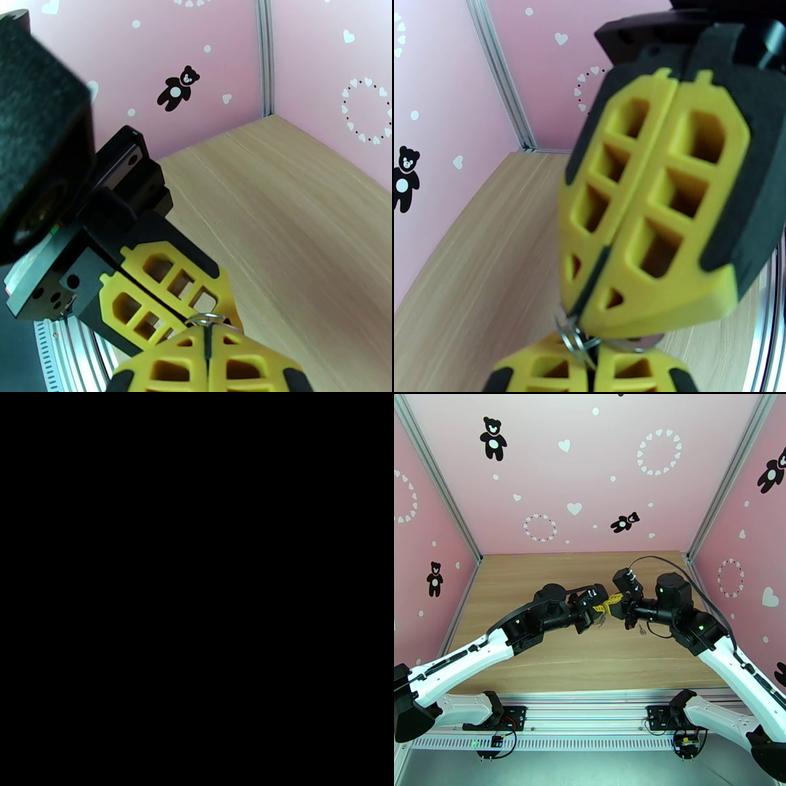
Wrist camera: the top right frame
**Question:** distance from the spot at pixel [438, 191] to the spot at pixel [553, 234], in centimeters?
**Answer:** 32.2 cm

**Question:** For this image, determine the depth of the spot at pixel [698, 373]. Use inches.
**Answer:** 11.4 in

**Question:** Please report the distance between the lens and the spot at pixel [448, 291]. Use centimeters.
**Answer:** 48.1 cm

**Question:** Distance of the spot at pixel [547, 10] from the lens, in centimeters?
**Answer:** 52.8 cm

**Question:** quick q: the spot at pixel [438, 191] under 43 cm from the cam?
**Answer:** no

